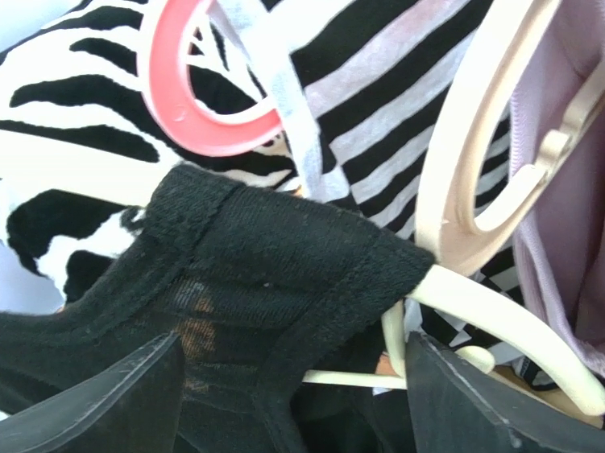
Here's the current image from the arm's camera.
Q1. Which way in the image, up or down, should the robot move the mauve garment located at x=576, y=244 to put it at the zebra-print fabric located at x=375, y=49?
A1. Up

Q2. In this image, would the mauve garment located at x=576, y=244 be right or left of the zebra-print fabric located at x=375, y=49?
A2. Right

